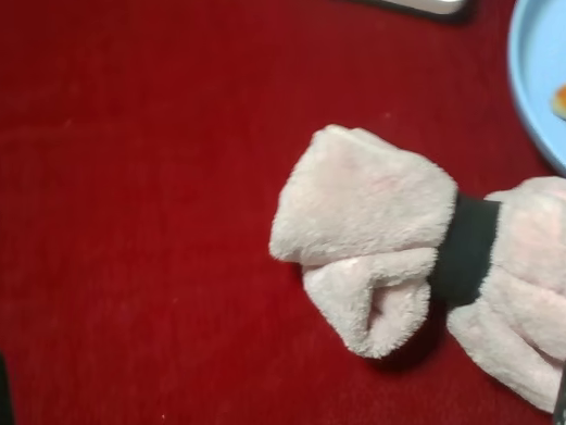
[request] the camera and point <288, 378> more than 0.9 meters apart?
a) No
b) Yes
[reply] a) No
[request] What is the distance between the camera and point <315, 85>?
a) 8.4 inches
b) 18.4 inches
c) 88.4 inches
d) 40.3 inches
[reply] b) 18.4 inches
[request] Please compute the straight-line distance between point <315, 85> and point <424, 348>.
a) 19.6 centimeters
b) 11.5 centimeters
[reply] a) 19.6 centimeters
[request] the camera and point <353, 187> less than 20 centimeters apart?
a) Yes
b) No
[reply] b) No
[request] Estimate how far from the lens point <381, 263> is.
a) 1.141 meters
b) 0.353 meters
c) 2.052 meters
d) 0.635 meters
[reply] b) 0.353 meters
